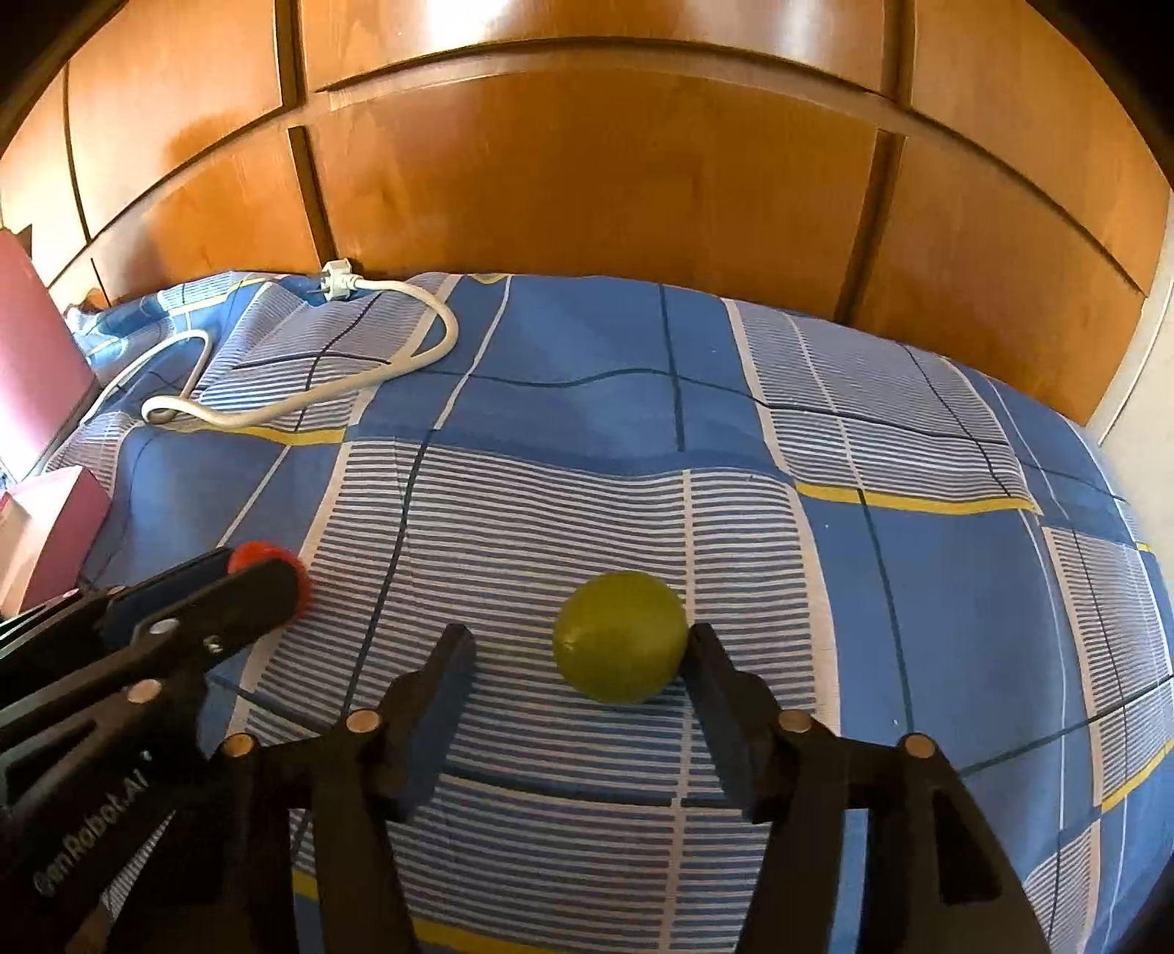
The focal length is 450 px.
The lime is roughly 3.3 cm across.
